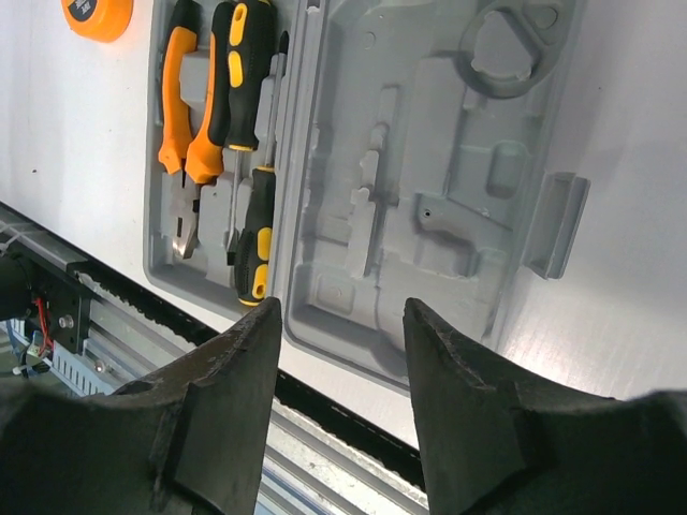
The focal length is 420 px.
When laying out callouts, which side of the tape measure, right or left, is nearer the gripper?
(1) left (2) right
2
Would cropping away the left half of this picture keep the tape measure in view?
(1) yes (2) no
2
